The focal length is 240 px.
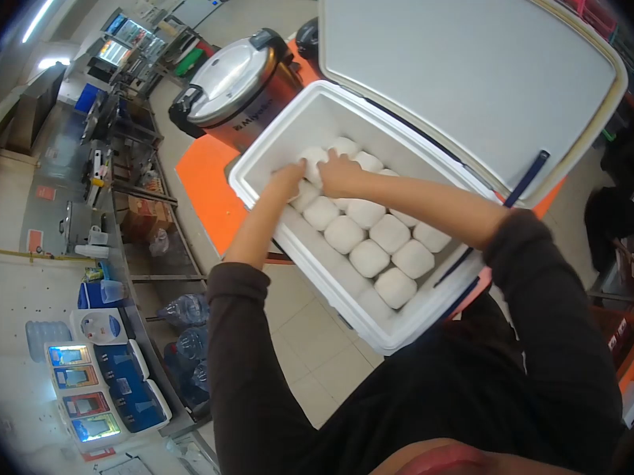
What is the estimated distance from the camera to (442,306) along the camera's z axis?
328 millimetres

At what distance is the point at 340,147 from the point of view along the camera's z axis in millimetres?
613

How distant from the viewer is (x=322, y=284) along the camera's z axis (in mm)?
401

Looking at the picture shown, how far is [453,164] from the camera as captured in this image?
1.132ft

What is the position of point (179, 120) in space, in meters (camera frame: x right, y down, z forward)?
(-0.461, -0.397, 0.654)

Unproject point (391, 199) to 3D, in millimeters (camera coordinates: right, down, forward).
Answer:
(99, -51, 313)

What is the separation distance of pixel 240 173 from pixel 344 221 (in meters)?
0.265

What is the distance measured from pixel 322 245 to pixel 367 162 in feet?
0.774

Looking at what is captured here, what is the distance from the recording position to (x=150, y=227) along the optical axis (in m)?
1.946

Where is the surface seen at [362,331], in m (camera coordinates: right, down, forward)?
(0.073, 0.152, 0.369)

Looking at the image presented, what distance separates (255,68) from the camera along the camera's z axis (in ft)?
1.846

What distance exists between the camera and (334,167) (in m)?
0.391

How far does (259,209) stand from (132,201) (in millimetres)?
2183

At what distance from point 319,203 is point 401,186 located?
34.2cm

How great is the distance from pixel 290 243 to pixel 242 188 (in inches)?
7.04

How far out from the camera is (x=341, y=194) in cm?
37.2

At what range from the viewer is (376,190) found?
324 millimetres
